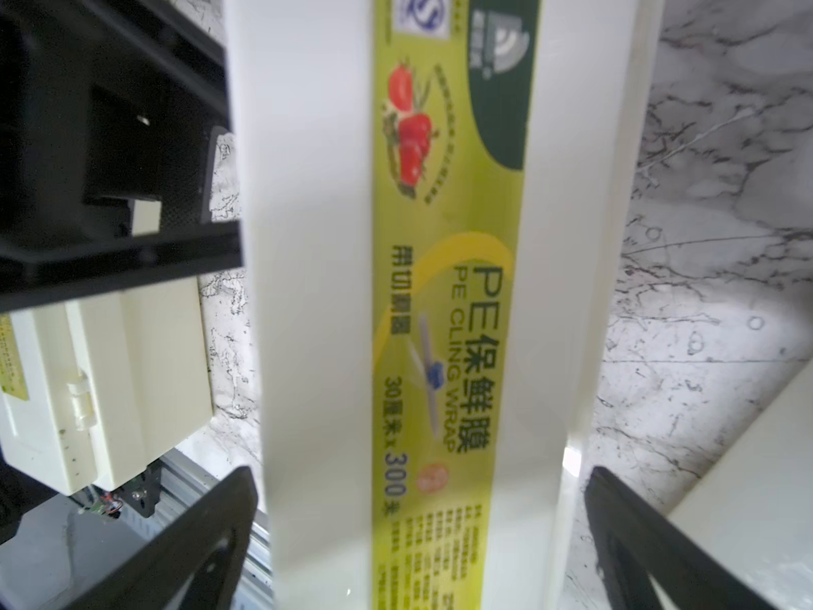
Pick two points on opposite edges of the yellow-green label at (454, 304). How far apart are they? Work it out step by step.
Physical size ~ 3.1 cm
Endpoints: (373, 303), (510, 305)
Size in pixels = sqrt((510 - 373)**2 + (305 - 303)**2) = 137 px
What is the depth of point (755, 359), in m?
0.15
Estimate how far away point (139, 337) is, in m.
0.22
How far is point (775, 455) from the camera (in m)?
0.15
